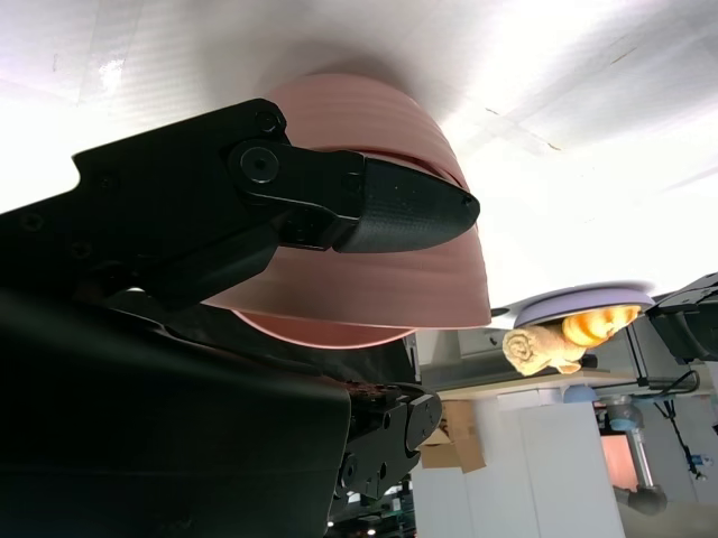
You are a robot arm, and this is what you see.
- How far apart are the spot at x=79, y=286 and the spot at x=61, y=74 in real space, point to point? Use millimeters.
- roughly 172 millimeters
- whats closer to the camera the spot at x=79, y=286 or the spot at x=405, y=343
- the spot at x=79, y=286
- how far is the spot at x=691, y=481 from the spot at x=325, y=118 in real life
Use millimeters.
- roughly 4099 millimeters
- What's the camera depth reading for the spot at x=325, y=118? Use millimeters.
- roughly 147 millimeters
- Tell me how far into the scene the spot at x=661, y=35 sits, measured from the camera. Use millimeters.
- roughly 198 millimeters
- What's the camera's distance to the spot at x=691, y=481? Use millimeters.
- roughly 3116 millimeters
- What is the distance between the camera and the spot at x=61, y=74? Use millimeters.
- roughly 187 millimeters
